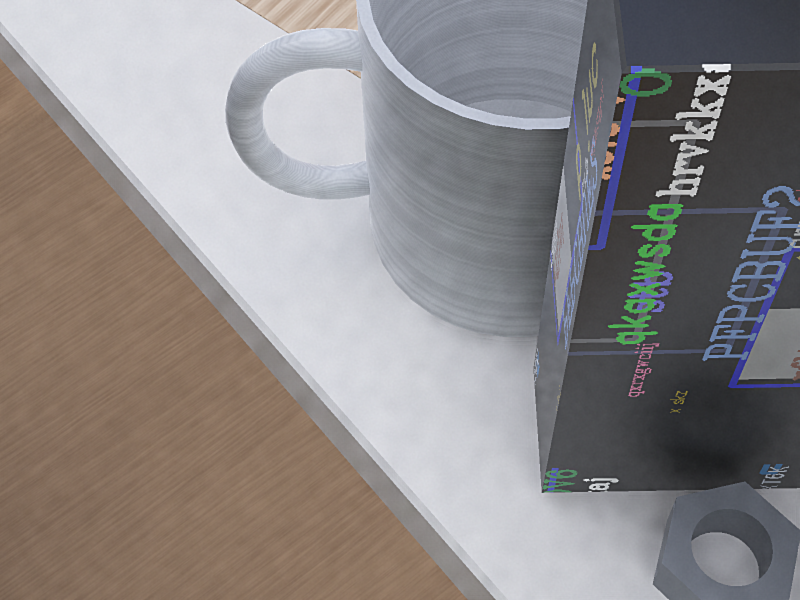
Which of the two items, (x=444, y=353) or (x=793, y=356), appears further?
(x=444, y=353)

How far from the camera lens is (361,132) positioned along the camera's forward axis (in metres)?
0.442

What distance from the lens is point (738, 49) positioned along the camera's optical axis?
22.6 centimetres

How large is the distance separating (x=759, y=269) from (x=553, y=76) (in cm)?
16.4

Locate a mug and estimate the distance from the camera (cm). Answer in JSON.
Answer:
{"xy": [437, 151], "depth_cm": 33.8}

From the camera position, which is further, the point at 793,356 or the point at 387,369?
the point at 387,369

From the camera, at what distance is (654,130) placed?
0.239m

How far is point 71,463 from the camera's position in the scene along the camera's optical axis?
4.096 ft

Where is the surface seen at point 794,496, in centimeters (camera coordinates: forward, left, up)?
(38.0, -10.6, -5.3)

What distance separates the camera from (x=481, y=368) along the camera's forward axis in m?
0.401

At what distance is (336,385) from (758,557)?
12.4 centimetres

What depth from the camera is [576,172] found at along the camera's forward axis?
28.8 centimetres

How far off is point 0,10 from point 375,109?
0.180 m

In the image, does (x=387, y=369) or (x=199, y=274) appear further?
(x=199, y=274)

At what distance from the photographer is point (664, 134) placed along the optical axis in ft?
0.786

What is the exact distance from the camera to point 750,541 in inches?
14.57

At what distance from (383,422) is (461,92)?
10.9cm

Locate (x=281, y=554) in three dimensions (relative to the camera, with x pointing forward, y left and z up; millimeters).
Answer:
(1204, 101, -217)
